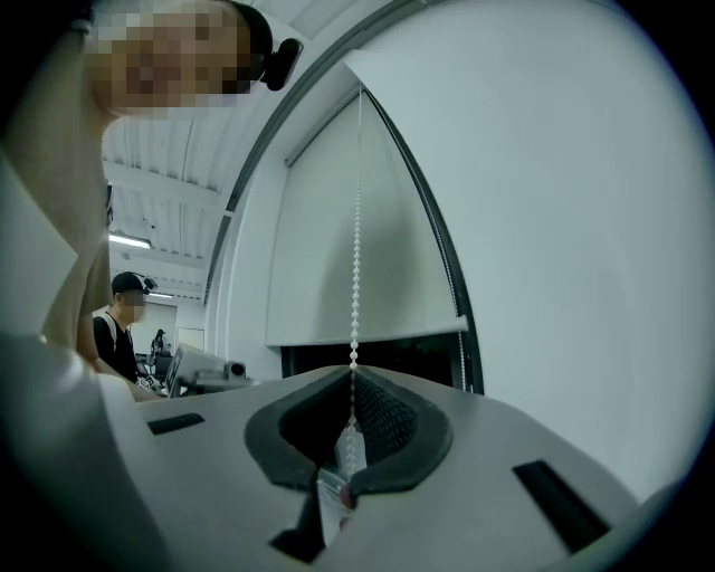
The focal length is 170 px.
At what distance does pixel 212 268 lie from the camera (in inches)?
111.02

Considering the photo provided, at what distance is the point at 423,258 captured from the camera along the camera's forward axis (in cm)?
37.4

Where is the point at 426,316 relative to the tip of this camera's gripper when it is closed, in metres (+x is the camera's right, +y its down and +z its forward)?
(0.161, 0.016, 0.238)

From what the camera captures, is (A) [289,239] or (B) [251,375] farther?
(A) [289,239]

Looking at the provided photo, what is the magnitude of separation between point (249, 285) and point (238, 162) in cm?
127.0

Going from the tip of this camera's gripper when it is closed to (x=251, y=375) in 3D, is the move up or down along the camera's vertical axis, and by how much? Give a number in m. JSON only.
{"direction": "down", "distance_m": 0.328}

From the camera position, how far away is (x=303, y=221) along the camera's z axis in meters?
0.74

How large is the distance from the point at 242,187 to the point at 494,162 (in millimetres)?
2041

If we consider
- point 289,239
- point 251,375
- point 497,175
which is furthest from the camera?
point 289,239

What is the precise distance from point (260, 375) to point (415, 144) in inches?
39.85

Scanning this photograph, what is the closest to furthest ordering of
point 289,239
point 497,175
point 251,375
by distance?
point 497,175, point 251,375, point 289,239

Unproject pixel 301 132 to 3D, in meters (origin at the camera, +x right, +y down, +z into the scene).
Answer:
(-0.368, -1.049, 0.899)

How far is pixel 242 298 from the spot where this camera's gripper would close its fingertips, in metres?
0.74

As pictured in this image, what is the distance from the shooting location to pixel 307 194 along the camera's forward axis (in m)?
0.78

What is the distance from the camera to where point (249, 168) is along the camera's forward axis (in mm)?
1228

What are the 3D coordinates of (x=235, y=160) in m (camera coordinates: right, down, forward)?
(-1.081, -1.126, 1.129)

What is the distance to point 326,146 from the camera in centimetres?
78.8

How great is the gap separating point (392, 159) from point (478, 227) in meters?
0.38

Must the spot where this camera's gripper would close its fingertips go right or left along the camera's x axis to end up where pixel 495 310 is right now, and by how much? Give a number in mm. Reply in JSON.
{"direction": "right", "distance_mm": 255}

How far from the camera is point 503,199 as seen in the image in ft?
0.81

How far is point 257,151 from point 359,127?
100.4cm

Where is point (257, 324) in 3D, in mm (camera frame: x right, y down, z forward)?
(-432, 178, 682)

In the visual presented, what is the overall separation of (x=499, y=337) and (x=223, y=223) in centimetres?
266.3

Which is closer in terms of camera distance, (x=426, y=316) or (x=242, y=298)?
(x=426, y=316)

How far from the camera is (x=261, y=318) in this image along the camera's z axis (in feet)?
2.31

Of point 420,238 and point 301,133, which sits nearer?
point 420,238

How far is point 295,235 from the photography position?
753 millimetres
